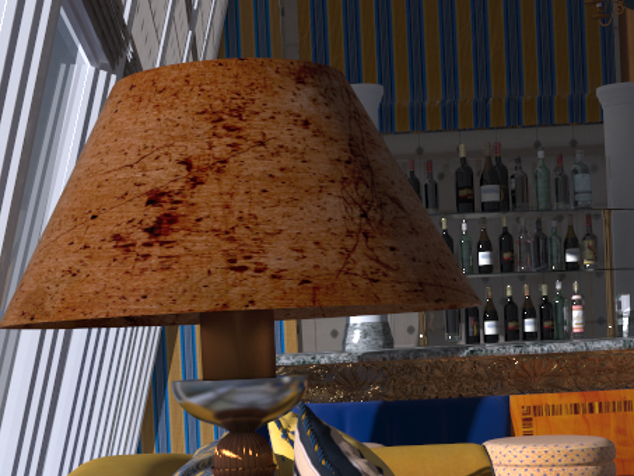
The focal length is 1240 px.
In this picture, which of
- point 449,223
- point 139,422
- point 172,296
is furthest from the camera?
point 139,422

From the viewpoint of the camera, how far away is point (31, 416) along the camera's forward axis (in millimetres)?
4570

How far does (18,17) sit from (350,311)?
82.8 inches

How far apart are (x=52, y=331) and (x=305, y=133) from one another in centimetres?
372

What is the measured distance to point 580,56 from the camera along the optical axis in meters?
11.0

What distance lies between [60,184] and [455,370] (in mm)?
2053

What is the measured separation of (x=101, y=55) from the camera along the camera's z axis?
181 inches

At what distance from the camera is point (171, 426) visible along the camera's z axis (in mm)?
10554

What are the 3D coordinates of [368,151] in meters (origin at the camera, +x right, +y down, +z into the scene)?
(0.04, -0.07, 1.08)

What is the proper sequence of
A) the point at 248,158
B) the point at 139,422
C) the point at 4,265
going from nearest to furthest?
the point at 248,158, the point at 4,265, the point at 139,422

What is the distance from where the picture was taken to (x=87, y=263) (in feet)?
3.27

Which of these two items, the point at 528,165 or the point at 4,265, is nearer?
the point at 4,265

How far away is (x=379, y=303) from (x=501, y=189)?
14.9 ft

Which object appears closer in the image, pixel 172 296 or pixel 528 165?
pixel 172 296

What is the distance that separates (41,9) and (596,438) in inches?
77.3

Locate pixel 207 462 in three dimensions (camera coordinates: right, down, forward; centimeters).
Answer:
(-19, 40, 218)

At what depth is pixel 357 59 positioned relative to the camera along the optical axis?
10.8 meters

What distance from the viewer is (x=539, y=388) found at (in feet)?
13.5

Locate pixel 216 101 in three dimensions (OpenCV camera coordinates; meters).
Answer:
(-0.08, -0.11, 1.05)

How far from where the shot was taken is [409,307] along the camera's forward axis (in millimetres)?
1302

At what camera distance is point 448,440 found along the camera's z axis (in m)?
4.07

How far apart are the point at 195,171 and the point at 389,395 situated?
3.15 m

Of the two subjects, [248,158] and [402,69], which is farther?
[402,69]
